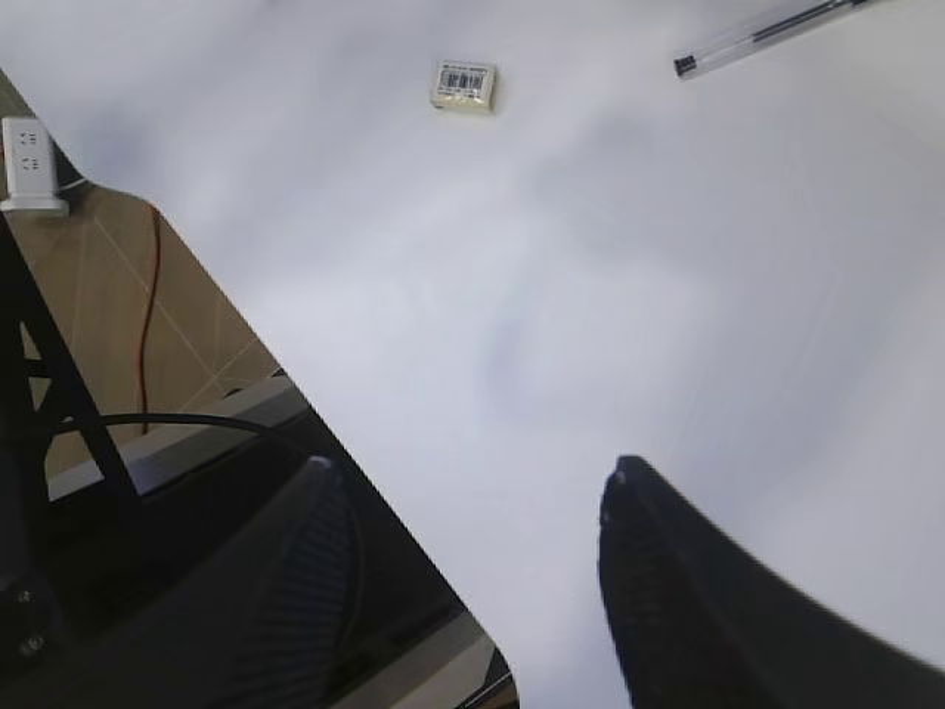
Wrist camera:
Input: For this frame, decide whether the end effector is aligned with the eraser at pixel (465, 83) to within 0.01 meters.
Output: Nope.
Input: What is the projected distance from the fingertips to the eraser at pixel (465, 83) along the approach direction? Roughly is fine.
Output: Around 30 centimeters.
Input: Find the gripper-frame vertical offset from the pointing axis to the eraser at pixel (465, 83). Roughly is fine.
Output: Up: 3 centimeters.
